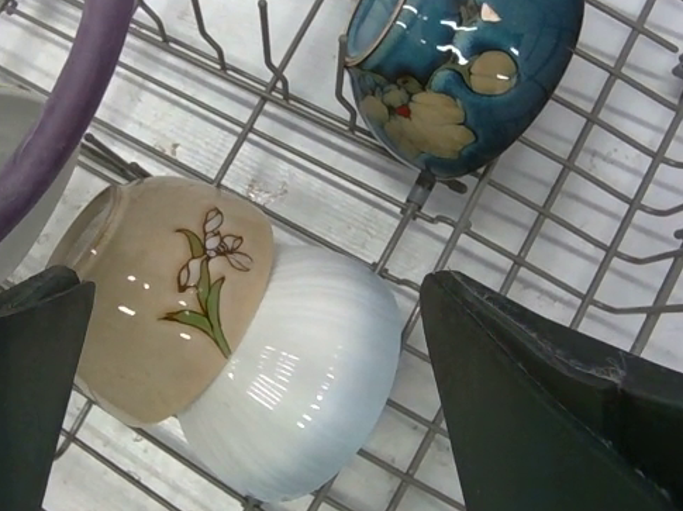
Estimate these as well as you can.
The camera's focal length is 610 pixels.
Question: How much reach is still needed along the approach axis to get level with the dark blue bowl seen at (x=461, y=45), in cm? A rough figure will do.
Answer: 13 cm

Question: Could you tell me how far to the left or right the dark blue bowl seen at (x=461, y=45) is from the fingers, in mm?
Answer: right by 84 mm

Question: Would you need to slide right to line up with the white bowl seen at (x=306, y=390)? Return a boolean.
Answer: true

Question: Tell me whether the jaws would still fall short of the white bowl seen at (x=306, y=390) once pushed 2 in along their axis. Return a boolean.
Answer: false

